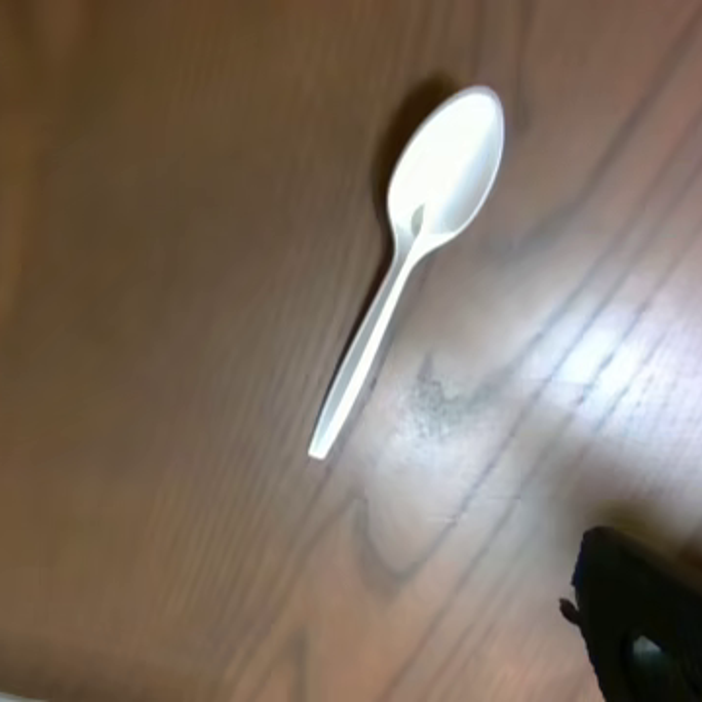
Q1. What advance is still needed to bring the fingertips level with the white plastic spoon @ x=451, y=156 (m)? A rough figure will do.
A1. 0.18m

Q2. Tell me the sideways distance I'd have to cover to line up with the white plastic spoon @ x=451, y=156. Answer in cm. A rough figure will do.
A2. 7cm to the right

